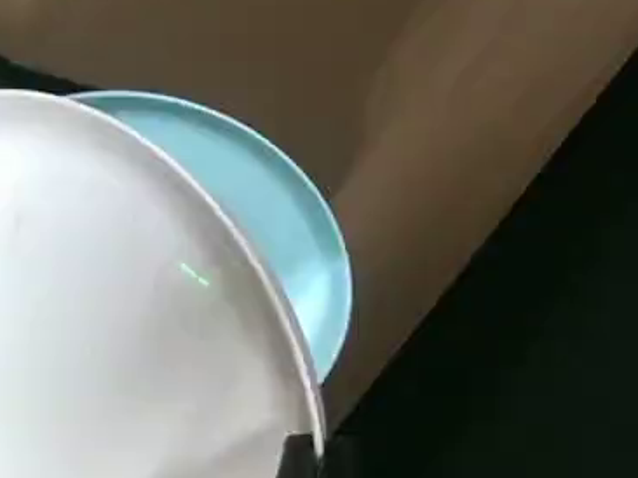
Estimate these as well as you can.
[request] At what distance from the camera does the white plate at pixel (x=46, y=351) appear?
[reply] roughly 19 cm
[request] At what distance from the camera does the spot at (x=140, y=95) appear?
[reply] roughly 27 cm
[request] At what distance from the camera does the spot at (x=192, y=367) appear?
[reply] roughly 18 cm
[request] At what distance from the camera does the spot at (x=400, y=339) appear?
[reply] roughly 74 cm
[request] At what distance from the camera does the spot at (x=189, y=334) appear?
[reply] roughly 17 cm
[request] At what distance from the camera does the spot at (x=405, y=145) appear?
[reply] roughly 49 cm
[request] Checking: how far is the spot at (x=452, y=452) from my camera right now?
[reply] roughly 70 cm
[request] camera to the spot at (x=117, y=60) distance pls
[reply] roughly 31 cm
